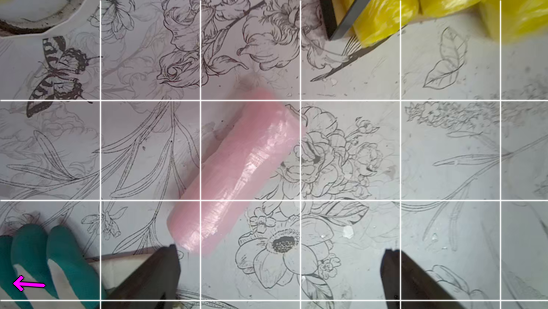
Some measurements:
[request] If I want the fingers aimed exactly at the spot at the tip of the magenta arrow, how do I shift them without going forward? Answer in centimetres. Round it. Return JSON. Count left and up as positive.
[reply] {"left_cm": 23, "up_cm": -13}
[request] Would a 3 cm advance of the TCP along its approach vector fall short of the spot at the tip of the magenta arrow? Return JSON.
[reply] {"value": true}
